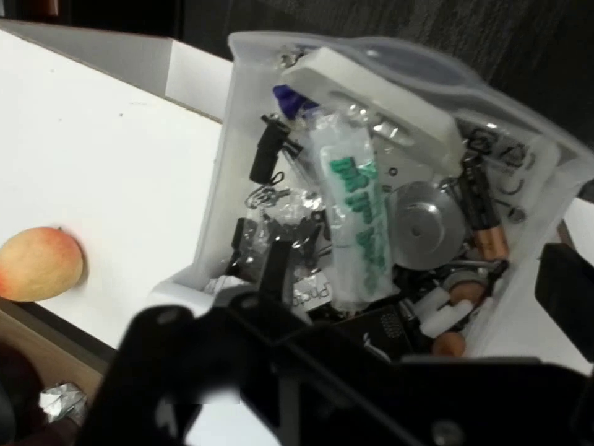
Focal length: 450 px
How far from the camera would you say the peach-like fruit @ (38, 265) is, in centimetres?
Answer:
It's about 45.4 cm away.
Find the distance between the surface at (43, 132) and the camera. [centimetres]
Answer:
Its depth is about 47.4 cm.
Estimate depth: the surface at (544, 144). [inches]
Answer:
The depth is 7.5 in.
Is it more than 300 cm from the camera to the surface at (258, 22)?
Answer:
No
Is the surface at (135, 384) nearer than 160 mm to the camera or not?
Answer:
Yes
